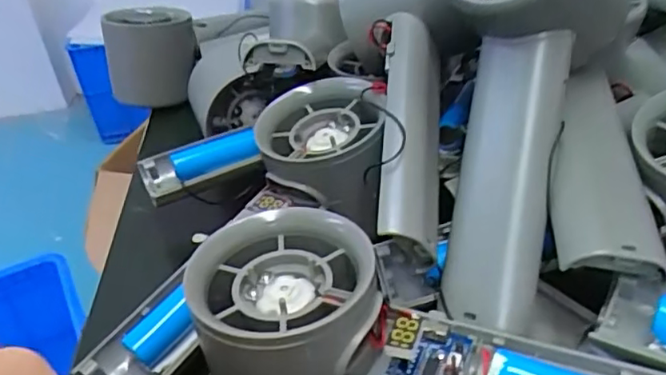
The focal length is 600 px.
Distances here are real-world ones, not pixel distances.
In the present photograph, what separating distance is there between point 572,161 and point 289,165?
0.104 m

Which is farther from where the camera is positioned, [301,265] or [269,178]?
[269,178]

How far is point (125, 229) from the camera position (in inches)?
12.28

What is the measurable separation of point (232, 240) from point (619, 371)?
12.2cm

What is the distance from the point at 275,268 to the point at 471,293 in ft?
0.219

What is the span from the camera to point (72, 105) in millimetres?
1909

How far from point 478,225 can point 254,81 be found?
140 mm

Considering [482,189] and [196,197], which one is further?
[196,197]

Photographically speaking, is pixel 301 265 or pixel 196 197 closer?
pixel 301 265

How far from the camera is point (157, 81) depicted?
1.444 feet

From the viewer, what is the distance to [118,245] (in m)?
0.320

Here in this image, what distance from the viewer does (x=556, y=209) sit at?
205 millimetres

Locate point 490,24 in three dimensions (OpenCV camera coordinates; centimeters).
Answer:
(5.7, -5.9, 21.7)

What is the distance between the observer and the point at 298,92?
0.890ft

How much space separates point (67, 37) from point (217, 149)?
1.629 metres

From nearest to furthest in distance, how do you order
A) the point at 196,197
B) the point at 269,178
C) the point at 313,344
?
the point at 313,344 → the point at 269,178 → the point at 196,197

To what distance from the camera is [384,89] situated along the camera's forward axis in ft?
0.814

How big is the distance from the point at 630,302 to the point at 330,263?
9.8cm

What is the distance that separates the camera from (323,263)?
7.55 inches

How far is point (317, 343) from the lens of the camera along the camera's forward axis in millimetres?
161

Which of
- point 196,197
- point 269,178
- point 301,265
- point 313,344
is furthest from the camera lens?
point 196,197

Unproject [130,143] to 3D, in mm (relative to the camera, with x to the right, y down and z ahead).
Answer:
(-316, -69, 941)

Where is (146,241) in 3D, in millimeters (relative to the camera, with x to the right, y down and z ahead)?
(-95, 28, 309)
